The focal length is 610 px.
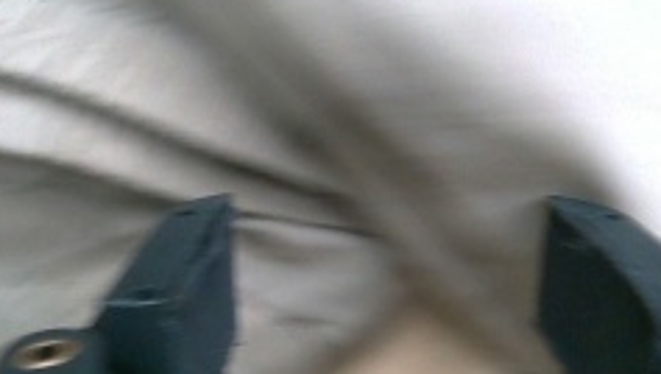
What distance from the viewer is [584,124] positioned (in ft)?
0.318

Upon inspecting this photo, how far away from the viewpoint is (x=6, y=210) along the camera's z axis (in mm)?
123

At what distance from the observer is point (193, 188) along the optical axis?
121 millimetres

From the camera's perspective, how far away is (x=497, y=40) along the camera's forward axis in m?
0.097

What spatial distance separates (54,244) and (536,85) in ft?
0.324

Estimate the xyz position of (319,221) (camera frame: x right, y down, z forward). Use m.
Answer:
(-0.002, 0.008, 0.129)

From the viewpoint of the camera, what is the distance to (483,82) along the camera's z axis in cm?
9.7

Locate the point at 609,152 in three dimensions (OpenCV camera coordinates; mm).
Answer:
(45, -6, 97)

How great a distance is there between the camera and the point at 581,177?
0.098m

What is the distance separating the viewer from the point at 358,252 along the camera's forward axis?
13.1 centimetres

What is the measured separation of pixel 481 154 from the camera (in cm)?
10.1

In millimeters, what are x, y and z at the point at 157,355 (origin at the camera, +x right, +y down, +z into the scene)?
(-20, 20, 70)

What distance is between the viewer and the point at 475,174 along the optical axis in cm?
10.4
